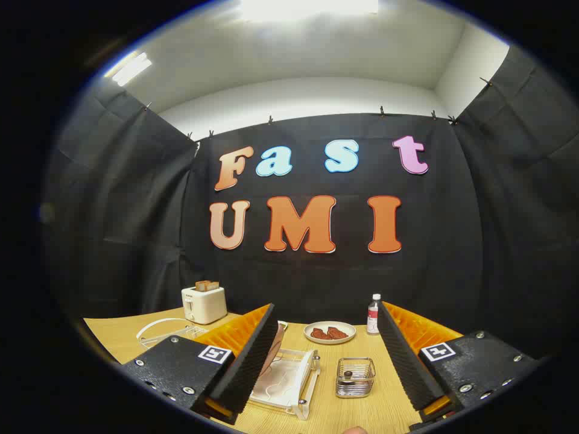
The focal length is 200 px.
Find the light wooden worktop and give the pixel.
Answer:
(356, 410)

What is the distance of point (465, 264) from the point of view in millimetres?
601

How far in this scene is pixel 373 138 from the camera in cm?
90.7

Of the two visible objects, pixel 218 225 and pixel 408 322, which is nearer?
pixel 408 322

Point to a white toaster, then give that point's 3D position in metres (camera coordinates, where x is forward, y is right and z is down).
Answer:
(203,304), at (0.612, -0.333, 0.354)

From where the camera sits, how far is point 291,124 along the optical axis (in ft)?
3.62

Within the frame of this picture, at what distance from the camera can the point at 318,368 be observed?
1.060ft

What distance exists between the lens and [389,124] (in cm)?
90.1

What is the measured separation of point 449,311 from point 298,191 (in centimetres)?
99.9

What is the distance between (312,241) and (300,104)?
109.7 centimetres

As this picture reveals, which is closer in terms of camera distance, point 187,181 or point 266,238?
point 266,238

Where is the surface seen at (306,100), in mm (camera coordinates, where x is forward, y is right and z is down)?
(1203, 72, -977)

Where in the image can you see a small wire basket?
(355, 377)

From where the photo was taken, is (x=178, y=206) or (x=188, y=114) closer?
(x=178, y=206)

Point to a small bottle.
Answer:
(374, 314)

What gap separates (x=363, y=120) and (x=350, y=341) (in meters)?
1.23

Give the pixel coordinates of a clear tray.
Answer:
(166, 333)

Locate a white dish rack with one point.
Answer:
(290, 380)

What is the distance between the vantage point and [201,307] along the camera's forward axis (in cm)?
59.8

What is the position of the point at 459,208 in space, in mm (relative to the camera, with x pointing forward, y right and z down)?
(672, 787, -60)

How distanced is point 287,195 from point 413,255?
0.67 m

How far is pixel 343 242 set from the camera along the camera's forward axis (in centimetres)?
82.7

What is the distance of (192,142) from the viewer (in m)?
1.26
